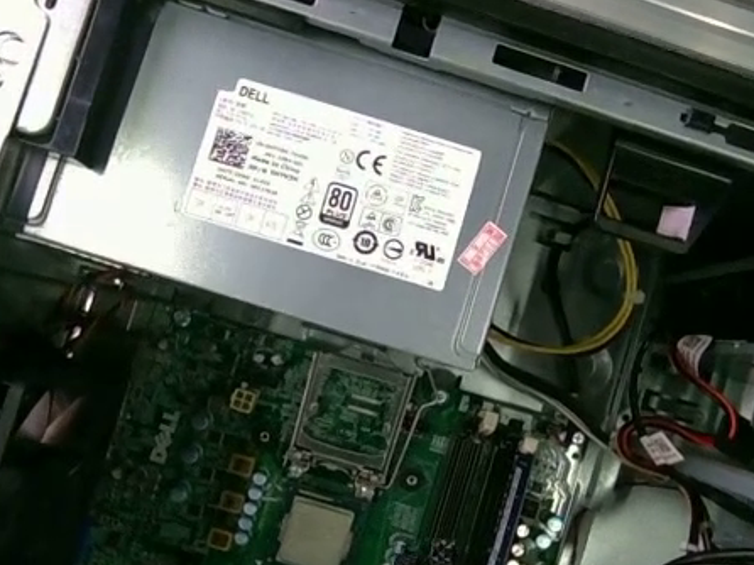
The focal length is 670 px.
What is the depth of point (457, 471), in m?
0.33
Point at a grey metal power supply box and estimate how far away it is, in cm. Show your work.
Location: (316, 180)
Opposite edges: (123, 119), (509, 239)
Size in pixels = sqrt((509 - 123)^2 + (239 - 119)^2) = 404 px
Actual size ≈ 11.6 cm
Depth = focal length * actual size / size in pixels = 670 * 11.6 / 404 = 19.2 cm
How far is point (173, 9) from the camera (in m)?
0.19
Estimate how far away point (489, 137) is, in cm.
19.5
